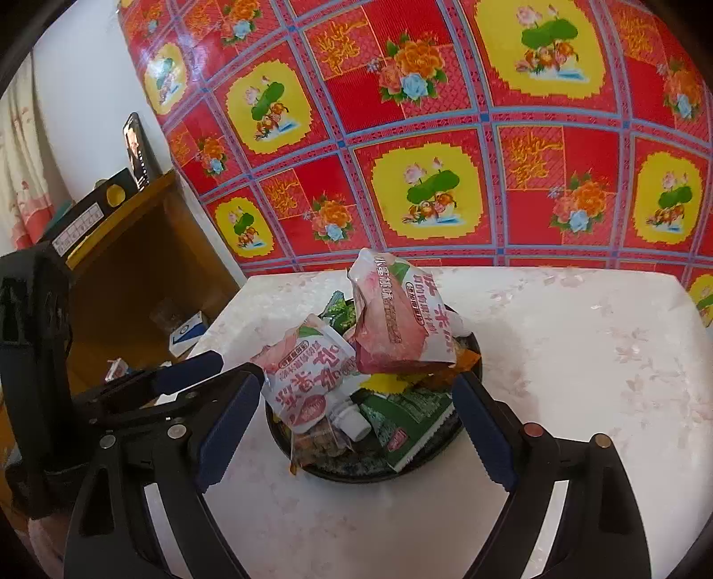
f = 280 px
| depth order the spot at pixel (542, 117) vs the spot at pixel (424, 436) - farther | the spot at pixel (542, 117) |
| depth at the spot at pixel (139, 335) | 60.4 cm |
| measured depth of the spot at pixel (329, 405) | 16.4 cm |
| point-to-point distance the spot at pixel (542, 117)–the spot at pixel (139, 335) | 94.7 cm |
| the spot at pixel (483, 229) range from camera | 26.5 cm |
| the spot at pixel (227, 484) distance from lens | 17.6 cm |
